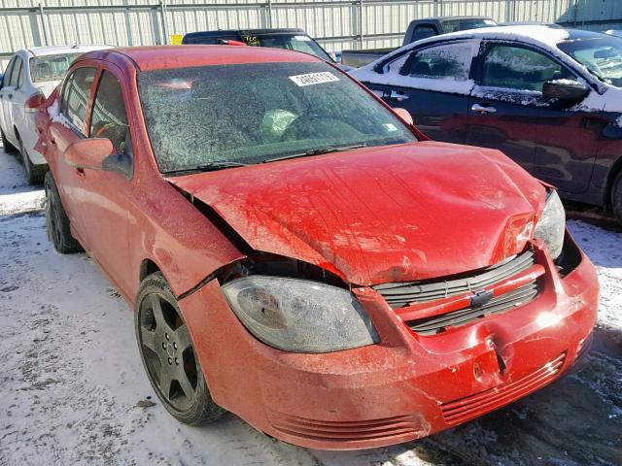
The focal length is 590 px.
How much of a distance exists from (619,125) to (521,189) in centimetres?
240

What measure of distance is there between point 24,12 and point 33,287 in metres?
16.1

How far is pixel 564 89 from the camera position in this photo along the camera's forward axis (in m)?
4.41

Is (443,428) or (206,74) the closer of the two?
(443,428)

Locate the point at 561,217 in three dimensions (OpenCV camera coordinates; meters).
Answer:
(1.10, -0.07, 2.56)

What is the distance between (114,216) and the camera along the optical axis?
2932mm

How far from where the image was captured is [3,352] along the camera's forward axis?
319 centimetres

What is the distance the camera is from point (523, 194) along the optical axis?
2.44 meters

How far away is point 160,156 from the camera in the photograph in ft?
8.65

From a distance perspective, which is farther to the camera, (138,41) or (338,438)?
(138,41)

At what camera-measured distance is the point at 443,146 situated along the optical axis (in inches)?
120

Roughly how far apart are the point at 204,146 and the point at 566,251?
170 centimetres

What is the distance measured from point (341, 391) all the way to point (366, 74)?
5.03m

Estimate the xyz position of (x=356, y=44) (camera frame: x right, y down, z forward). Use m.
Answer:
(1.68, -7.02, 21.75)

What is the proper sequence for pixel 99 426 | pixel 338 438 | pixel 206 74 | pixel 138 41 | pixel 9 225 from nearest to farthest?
pixel 338 438 → pixel 99 426 → pixel 206 74 → pixel 9 225 → pixel 138 41

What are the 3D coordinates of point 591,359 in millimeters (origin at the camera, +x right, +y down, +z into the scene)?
(1364, 617, 2848)

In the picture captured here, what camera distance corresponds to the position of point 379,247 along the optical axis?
2012mm

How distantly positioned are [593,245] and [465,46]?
88.3 inches

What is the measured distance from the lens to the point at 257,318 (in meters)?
1.95

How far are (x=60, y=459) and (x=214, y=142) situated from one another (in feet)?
4.94

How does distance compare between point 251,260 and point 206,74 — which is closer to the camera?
point 251,260

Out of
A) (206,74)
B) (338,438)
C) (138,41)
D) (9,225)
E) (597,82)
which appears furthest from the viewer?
(138,41)

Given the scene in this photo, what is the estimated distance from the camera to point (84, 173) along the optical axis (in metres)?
3.41
